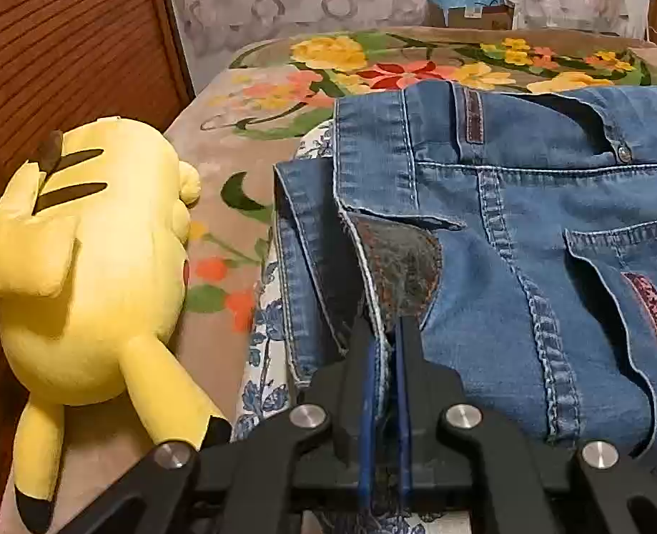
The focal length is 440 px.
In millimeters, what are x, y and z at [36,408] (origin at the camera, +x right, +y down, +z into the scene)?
(-319, 160, 381)

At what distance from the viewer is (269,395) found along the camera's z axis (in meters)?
0.190

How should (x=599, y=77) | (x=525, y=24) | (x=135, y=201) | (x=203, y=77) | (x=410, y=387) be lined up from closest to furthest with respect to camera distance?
(x=410, y=387) → (x=135, y=201) → (x=599, y=77) → (x=525, y=24) → (x=203, y=77)

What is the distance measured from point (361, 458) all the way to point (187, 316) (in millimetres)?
470

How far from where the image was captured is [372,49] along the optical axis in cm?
111.5

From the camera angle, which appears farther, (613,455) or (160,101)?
(160,101)

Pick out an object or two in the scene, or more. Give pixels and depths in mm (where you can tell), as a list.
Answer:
- yellow plush toy [92, 256]: 393 mm
- bright floral blanket [428, 70]

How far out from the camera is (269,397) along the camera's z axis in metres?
0.189

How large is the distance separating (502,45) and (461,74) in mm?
258

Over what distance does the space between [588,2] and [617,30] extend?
0.227 m

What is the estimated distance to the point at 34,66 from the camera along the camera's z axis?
0.537 metres

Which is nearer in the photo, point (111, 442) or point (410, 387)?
point (410, 387)

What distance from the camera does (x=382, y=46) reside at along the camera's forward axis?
1125mm

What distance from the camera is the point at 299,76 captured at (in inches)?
40.13

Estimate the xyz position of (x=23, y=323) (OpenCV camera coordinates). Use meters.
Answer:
(-0.285, 0.061, 0.336)

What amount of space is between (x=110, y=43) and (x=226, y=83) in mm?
350

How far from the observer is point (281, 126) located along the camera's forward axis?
0.802m

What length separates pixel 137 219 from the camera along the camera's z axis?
1.495ft
